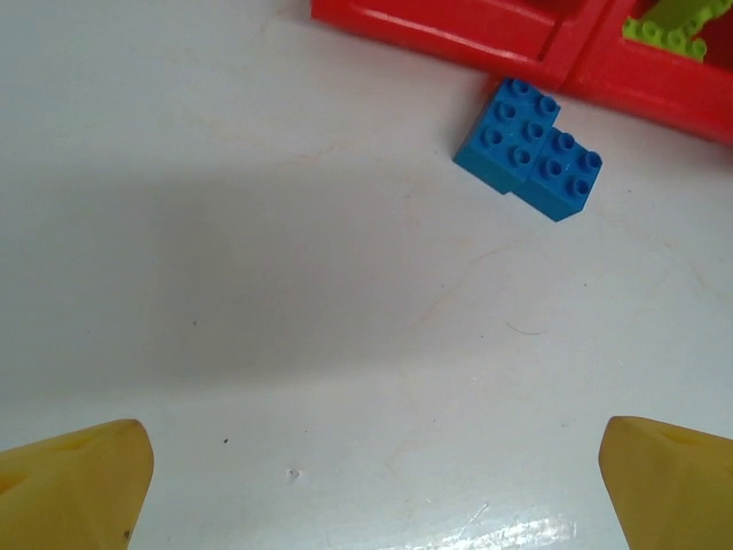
(1) Keeping the lime-green lego located at (647, 33) visible while masking the blue brick located at (499, 151), from which side of the image should a card slide in: right or left?
[a] left
[b] right
Solution: a
(2) Shove the blue brick located at (499, 151) toward the lime-green lego located at (647, 33): does it go right or left in this picture?
[a] right
[b] left
Solution: a
